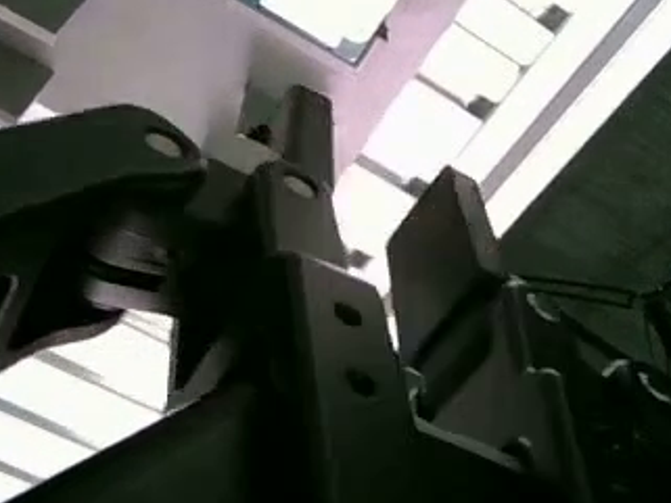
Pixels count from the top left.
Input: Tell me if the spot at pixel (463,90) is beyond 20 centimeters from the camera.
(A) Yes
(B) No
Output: A
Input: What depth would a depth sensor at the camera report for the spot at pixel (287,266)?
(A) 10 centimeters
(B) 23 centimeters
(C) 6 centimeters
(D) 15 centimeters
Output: A
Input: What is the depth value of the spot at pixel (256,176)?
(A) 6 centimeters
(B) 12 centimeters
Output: B
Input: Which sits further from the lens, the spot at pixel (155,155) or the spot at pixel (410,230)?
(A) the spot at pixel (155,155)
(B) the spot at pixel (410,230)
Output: B
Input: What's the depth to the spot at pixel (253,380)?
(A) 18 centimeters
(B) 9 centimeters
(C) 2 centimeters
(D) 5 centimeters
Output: B
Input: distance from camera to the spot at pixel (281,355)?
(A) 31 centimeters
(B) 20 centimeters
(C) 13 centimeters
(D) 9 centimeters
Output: D
